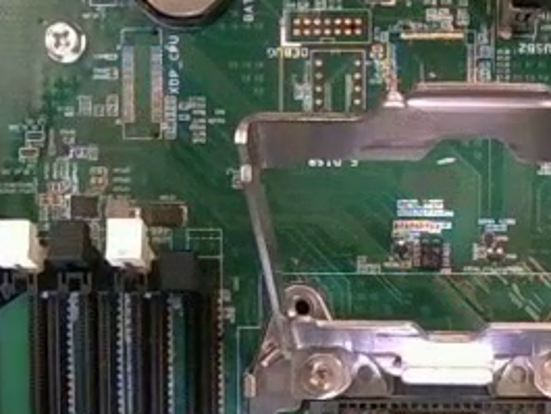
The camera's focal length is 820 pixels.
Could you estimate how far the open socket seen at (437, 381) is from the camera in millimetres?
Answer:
Approx. 154 mm
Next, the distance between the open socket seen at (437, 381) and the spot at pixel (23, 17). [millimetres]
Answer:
Approx. 110 mm
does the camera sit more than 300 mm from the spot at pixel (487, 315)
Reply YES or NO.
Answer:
NO
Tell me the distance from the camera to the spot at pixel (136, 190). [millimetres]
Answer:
Approx. 171 mm
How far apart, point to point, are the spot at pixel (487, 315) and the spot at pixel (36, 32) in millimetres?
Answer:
Approx. 107 mm
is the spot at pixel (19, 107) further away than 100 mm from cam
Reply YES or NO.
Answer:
YES
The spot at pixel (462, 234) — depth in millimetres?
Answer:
Approx. 161 mm
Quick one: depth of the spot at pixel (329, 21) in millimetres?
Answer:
Approx. 168 mm
